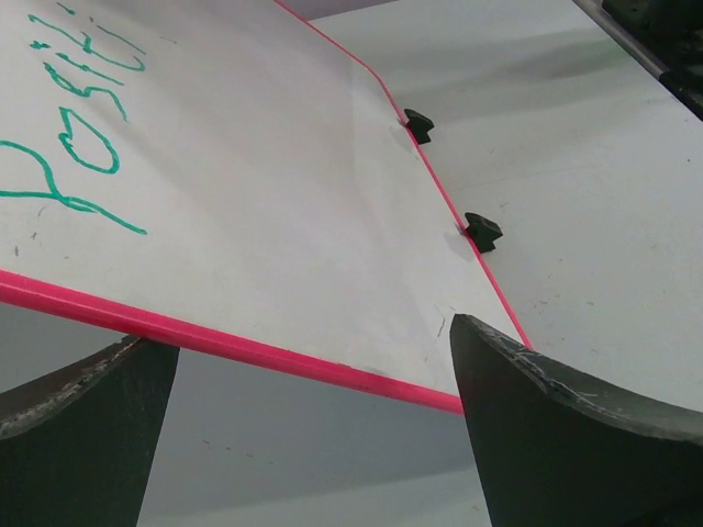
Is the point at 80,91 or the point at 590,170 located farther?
the point at 590,170

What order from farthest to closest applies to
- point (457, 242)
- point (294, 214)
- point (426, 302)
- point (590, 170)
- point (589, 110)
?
point (589, 110) → point (590, 170) → point (457, 242) → point (426, 302) → point (294, 214)

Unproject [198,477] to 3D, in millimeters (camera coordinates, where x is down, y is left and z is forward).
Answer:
(131, 94, 282)

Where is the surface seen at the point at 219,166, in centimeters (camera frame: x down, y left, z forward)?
(-4.2, 5.8, 20.2)

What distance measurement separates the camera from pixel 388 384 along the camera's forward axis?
18.1 centimetres

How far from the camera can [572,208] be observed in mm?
381

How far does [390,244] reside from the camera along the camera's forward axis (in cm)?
26.9

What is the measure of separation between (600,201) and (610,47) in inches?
9.62

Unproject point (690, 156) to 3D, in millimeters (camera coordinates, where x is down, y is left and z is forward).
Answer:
(-87, -273, 398)

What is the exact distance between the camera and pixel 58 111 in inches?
6.17

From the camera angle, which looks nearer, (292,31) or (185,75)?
(185,75)

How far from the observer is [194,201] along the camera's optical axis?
0.575 ft

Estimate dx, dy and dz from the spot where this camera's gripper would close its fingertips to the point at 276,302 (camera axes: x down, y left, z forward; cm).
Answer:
(-0.5, 1.5, 1.9)

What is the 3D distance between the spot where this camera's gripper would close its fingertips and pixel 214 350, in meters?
0.031

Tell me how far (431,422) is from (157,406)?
7.77 inches

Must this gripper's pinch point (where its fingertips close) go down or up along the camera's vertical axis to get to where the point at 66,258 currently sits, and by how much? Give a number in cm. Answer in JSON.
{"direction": "up", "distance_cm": 2.1}

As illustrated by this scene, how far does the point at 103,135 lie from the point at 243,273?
7.1 cm

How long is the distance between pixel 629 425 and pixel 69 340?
1.328 feet

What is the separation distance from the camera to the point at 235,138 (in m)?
0.230

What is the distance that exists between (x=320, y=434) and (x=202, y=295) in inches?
6.89

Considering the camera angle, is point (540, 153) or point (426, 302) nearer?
point (426, 302)

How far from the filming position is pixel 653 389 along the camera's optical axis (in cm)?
28.1

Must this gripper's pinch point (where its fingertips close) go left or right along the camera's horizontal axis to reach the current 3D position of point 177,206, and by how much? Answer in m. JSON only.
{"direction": "left", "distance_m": 0.051}

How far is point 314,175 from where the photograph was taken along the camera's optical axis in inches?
10.34

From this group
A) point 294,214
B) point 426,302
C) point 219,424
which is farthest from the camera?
point 219,424

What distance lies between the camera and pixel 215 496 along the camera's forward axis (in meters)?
0.273

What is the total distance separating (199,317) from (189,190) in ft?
0.203
